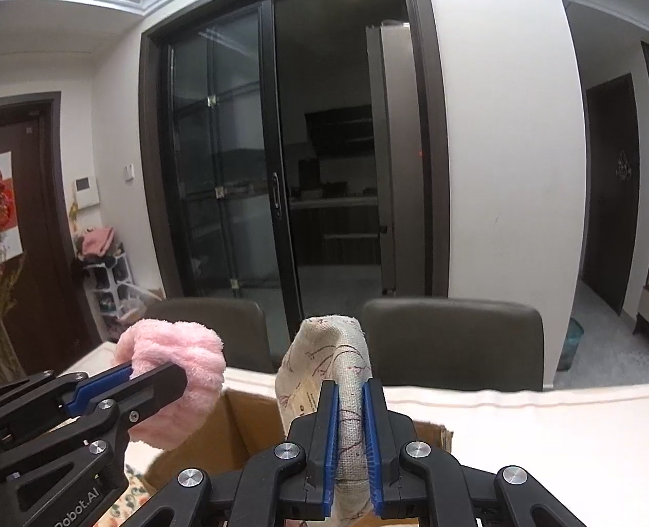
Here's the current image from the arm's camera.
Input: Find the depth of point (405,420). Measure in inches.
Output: 3.7 inches
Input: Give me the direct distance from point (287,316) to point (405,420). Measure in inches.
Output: 62.1 inches
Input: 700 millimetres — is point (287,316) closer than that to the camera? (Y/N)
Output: N
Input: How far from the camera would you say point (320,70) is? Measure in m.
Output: 2.754 metres
